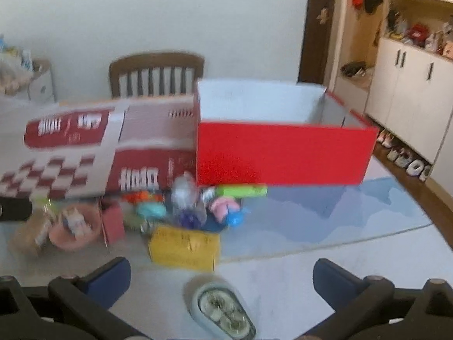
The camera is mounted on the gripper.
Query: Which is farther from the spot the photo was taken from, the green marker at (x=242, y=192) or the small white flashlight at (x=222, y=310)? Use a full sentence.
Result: Between the green marker at (x=242, y=192) and the small white flashlight at (x=222, y=310), the one lying at greater depth is the green marker.
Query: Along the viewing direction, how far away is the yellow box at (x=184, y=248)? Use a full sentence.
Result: The yellow box at (x=184, y=248) has a depth from the camera of 29.9 cm.
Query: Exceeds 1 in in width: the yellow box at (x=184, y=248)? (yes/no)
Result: yes
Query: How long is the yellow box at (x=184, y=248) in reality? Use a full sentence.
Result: The maximum extent of the yellow box at (x=184, y=248) is roughly 7.6 cm.
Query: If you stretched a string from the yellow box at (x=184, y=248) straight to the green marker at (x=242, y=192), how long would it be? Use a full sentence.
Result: The 3D distance between the yellow box at (x=184, y=248) and the green marker at (x=242, y=192) comes to 13.2 cm.
